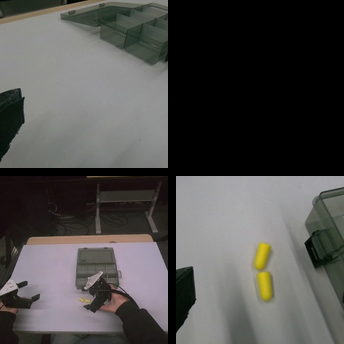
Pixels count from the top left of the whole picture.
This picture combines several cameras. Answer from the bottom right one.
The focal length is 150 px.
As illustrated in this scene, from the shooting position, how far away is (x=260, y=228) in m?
0.161

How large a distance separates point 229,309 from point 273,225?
96 mm

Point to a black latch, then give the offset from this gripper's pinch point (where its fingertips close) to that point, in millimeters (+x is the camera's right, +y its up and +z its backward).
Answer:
(315, 247), offset (43, 17, -19)

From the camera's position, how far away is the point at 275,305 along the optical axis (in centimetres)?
13.5

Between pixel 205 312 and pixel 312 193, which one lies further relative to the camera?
pixel 312 193

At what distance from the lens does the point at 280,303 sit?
0.136m

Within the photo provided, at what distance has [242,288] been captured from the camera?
0.139 m

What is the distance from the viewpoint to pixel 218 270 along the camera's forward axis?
0.472ft

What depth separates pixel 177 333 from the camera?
0.406 ft

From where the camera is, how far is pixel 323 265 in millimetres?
149

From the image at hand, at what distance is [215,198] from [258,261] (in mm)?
94

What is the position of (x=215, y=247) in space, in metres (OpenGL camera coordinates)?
(-0.045, 0.012, -0.151)

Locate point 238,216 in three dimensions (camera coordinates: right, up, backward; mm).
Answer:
(-23, 48, -165)

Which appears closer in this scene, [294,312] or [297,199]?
[294,312]

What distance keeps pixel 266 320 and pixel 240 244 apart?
0.075 m

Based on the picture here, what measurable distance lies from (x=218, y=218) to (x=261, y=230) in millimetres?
48

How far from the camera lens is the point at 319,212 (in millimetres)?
126

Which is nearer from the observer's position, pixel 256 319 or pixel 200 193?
pixel 256 319
